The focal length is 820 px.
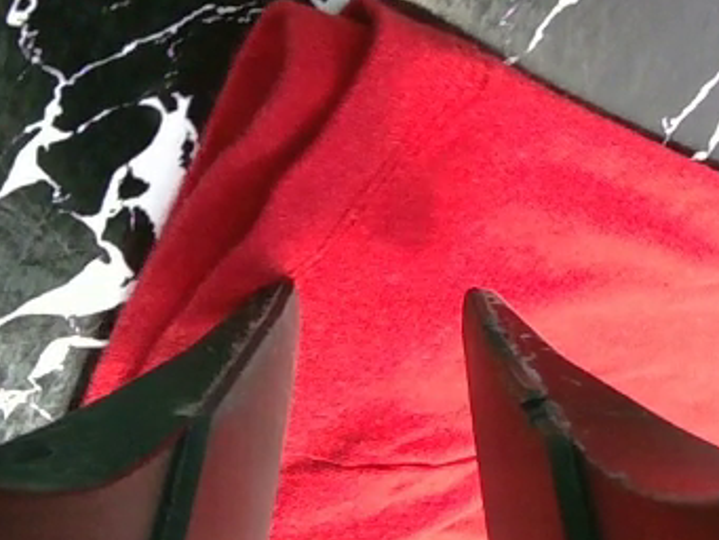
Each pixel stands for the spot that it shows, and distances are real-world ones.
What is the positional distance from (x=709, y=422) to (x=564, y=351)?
0.284 ft

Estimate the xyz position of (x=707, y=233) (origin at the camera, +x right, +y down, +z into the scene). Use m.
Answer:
(0.083, -0.009, 0.194)

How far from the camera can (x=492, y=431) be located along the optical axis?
11.8 centimetres

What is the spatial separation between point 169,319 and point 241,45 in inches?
2.04

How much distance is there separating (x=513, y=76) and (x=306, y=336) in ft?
0.207

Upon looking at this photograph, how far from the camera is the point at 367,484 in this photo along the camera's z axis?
20.0 cm

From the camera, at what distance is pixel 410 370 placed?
0.595 feet

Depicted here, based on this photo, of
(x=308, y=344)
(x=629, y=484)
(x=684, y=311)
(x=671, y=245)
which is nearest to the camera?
(x=629, y=484)

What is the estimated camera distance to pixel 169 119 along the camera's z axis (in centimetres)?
12.2

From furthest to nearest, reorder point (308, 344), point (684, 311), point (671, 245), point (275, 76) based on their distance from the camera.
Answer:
point (684, 311)
point (671, 245)
point (308, 344)
point (275, 76)

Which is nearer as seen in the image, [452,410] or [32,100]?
[32,100]

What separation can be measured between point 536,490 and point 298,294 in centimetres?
7.6

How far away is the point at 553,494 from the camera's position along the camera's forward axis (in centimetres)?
7.7

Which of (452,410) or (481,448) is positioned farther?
(452,410)

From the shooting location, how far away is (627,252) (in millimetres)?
186

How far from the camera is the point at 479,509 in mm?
228

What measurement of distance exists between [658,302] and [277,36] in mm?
131

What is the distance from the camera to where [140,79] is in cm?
11.6

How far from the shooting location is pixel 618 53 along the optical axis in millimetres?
152

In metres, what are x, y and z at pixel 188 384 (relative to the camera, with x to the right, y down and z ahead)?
(-0.020, 0.013, 0.098)

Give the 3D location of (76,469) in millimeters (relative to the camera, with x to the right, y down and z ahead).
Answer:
(-23, 16, 70)

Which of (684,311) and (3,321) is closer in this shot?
(3,321)

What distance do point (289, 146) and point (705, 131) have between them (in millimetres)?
99
